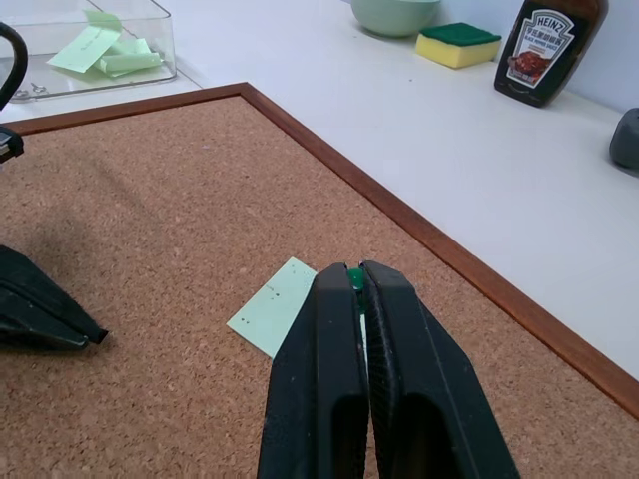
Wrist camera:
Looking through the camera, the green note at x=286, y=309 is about 0.18m away.
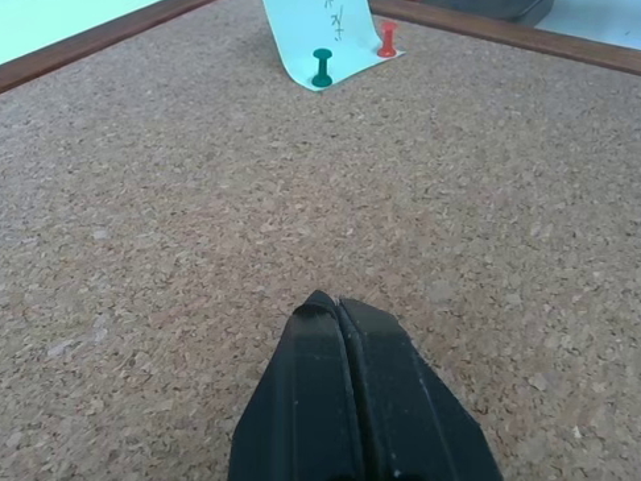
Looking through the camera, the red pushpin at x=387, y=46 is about 0.21m away.
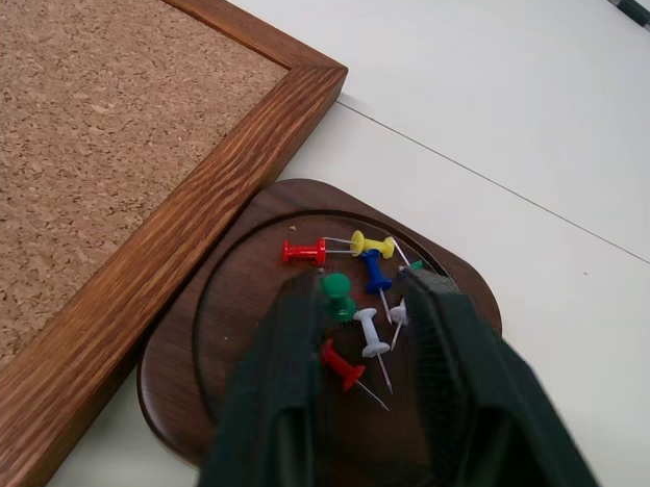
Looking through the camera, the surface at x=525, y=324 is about 0.15m away.
